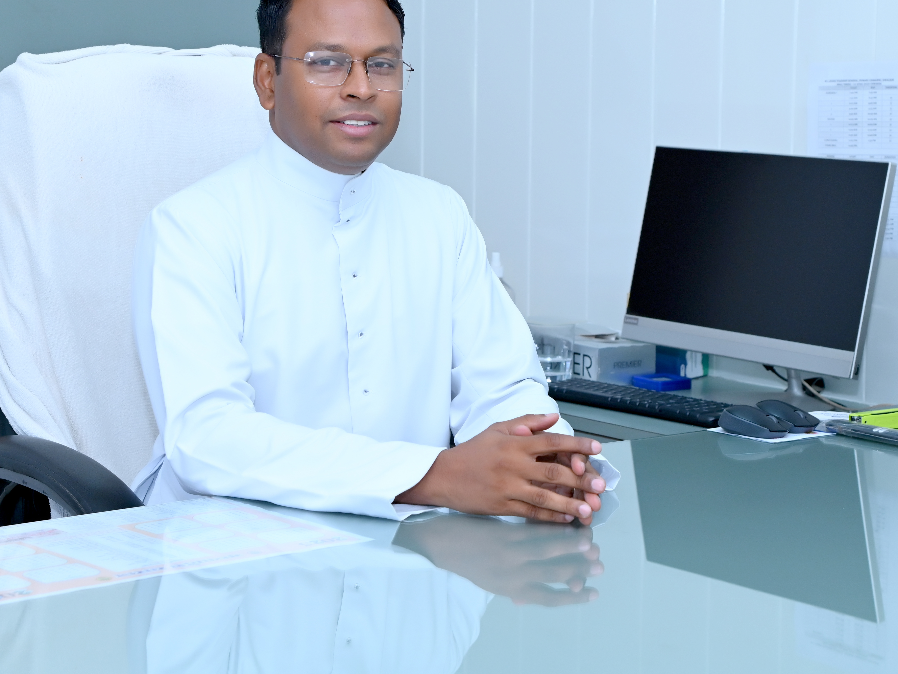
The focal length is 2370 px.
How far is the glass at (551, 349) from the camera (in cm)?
385.4
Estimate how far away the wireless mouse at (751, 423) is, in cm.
304.4
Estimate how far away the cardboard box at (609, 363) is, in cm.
393.8
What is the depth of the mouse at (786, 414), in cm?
308.4
